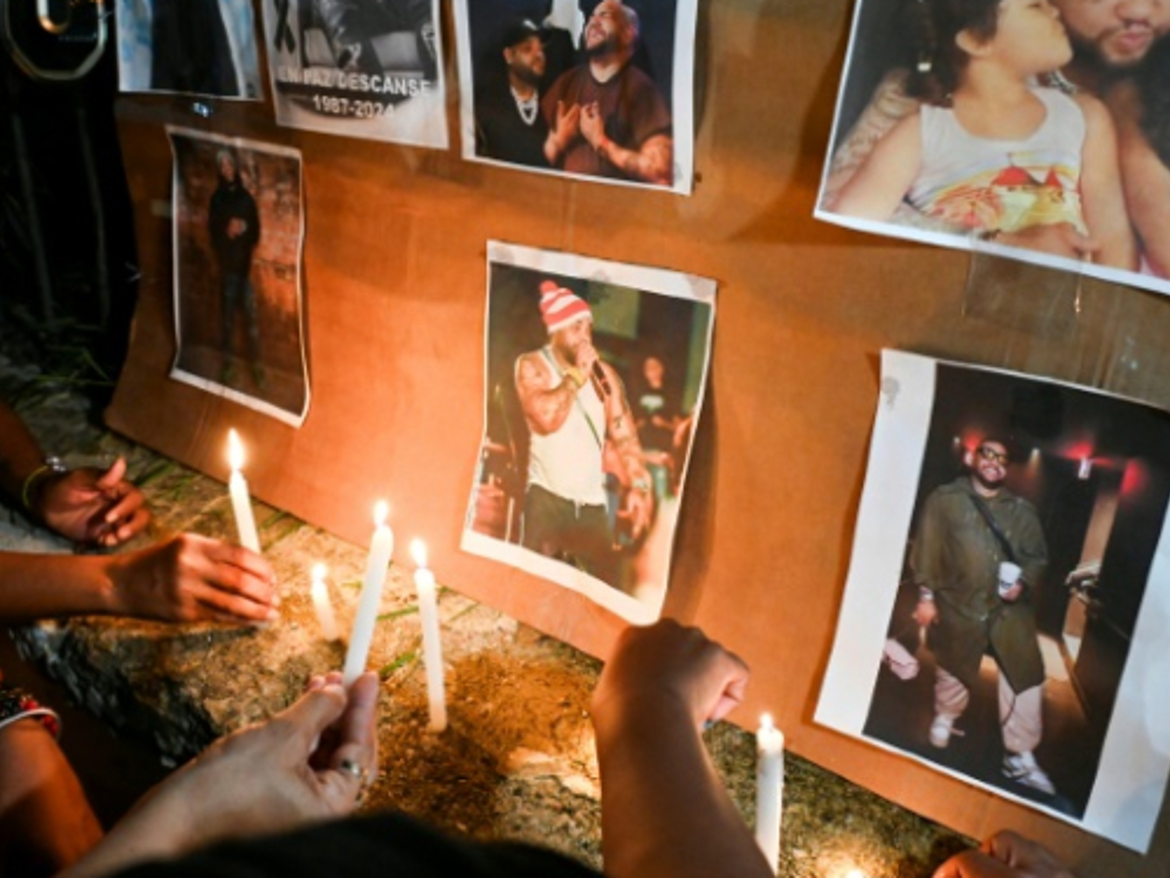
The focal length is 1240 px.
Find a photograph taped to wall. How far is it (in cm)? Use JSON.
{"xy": [1035, 586], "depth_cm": 67.6}
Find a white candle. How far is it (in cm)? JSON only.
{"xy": [431, 638], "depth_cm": 78.3}
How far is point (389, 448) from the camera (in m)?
0.967
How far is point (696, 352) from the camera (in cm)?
76.2
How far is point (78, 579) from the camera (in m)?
0.920
